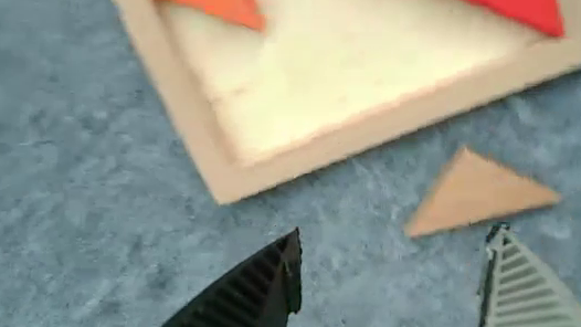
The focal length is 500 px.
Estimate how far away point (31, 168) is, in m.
0.167
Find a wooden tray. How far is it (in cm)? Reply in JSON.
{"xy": [185, 118], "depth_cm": 15.0}
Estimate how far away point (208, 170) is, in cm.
15.5
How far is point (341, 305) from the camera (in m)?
0.179
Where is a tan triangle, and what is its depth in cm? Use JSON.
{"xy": [479, 194], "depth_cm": 15.2}
